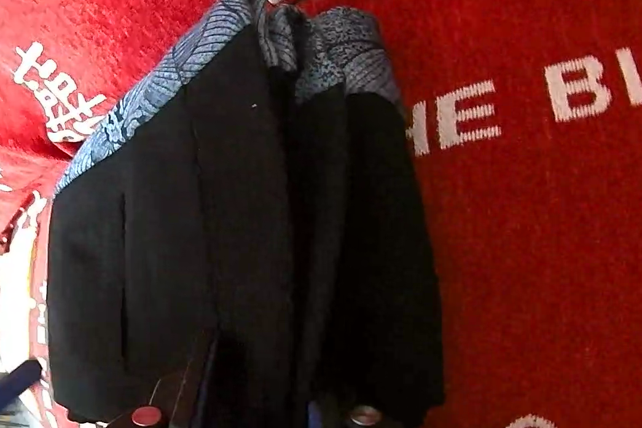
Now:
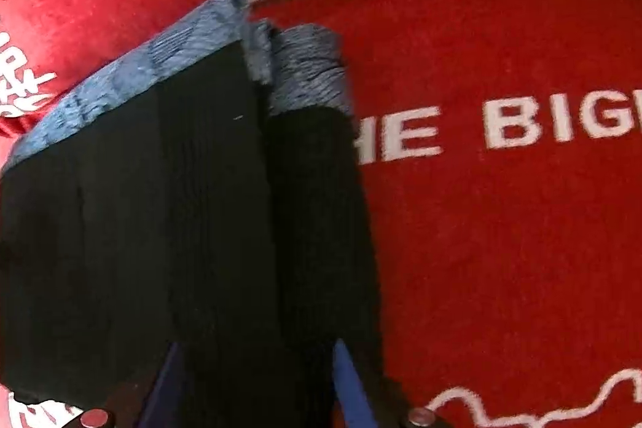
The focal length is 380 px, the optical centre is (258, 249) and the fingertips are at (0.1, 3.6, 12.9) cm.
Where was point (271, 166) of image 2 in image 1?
[296, 157]
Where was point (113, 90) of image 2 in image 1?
[146, 100]
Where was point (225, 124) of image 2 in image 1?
[243, 117]
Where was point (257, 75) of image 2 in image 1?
[275, 60]
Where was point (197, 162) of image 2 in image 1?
[222, 168]
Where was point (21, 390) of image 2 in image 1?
[73, 409]
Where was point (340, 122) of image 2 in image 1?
[382, 108]
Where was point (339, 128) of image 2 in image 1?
[380, 115]
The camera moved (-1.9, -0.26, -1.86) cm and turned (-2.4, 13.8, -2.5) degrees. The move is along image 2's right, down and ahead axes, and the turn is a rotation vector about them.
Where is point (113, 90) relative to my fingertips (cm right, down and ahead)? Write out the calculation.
Match in image 1: (146, 100)
Lens distortion: too large to triangulate
Depth ≈ 17.2 cm
Right of the camera ≈ -7.4 cm
Down from the camera ≈ -8.1 cm
Offset = (right, down, depth) - fingertips = (-7.4, -8.1, 17.2) - (0.1, 3.6, 12.9) = (-7.5, -11.7, 4.3) cm
Between the fingers? no
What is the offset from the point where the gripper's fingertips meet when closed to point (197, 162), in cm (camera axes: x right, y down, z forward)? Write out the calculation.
Match in image 1: (222, 168)
Lens distortion: small
With the camera's turn undone = (222, 168) rotated by (2.4, -13.8, 2.5) degrees = (129, 143)
Shift in x = 129 - 197 = -68 px
Pixels from centre = 129 - 258 = -129 px
Depth = (focal length * move right - pixels from centre * move ahead) / shift = (380 * (-1.9) - (-129) * (-1.86)) / (-68) = (-722 - 239.94) / (-68) = -961.94 / (-68) = 14.1 cm
Right of the camera = (x - centre x) * depth / focal length = (197 - 258) * 14.1 / 380 = -2.3 cm
Down from the camera = (y - centre y) * depth / focal length = (162 - 249) * 14.1 / 380 = -3.2 cm
Offset = (right, down, depth) - fingertips = (-2.3, -3.2, 14.1) - (0.1, 3.6, 12.9) = (-2.4, -6.8, 1.2) cm
Between the fingers? no
